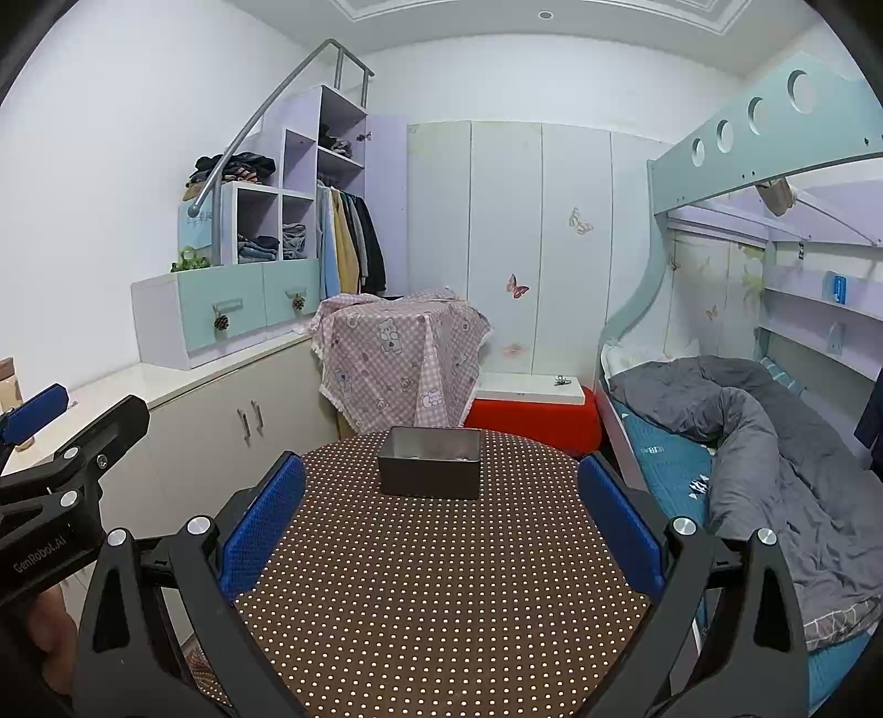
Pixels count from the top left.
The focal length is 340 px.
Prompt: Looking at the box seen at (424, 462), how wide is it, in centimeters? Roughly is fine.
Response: The estimated width of the box seen at (424, 462) is 14 centimeters.

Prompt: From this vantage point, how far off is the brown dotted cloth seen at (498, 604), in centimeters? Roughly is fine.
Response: Measured from the camera, the brown dotted cloth seen at (498, 604) is 28 centimeters away.

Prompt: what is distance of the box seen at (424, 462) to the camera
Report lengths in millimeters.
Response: From the viewpoint of this photo, the box seen at (424, 462) is 435 millimeters away.

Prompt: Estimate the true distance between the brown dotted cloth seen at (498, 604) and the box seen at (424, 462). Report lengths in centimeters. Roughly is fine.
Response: Measured in 3D, the distance from the brown dotted cloth seen at (498, 604) to the box seen at (424, 462) is 21 centimeters.

